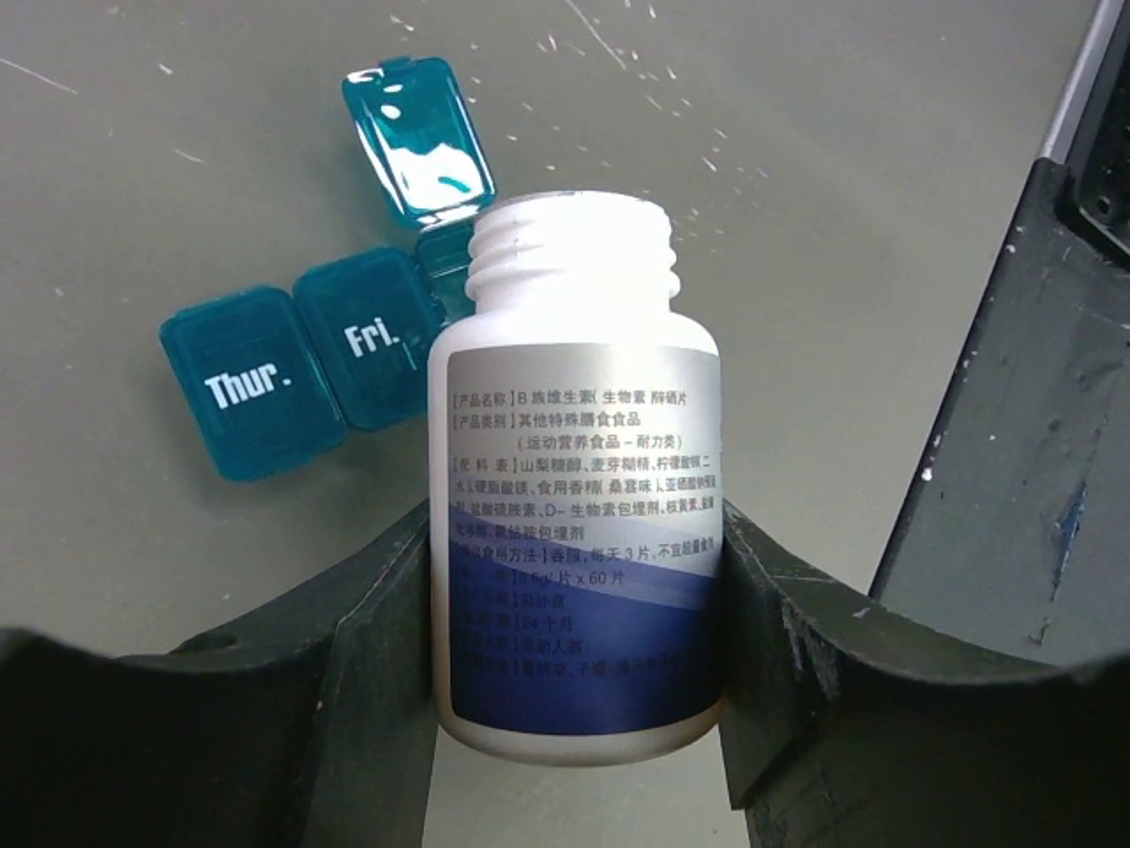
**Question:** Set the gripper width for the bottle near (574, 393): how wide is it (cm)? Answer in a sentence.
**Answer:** In reality, the bottle near (574, 393) is 5 cm wide.

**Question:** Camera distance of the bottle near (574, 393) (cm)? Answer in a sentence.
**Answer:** The depth of the bottle near (574, 393) is 10 cm.

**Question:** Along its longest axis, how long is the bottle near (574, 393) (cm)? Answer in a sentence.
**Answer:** The estimated length of the bottle near (574, 393) is 8 cm.

